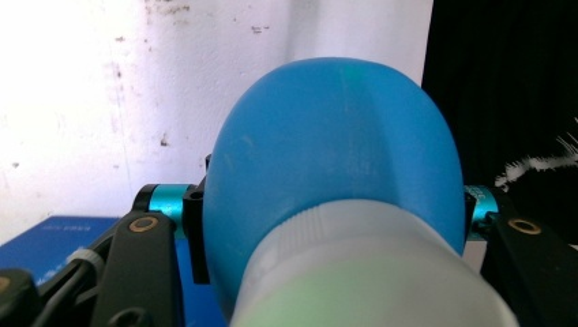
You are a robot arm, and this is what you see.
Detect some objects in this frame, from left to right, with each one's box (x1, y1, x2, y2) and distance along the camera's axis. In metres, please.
- blue book: [0, 217, 226, 327]; 0.261 m
- black cloth: [423, 0, 578, 243]; 0.345 m

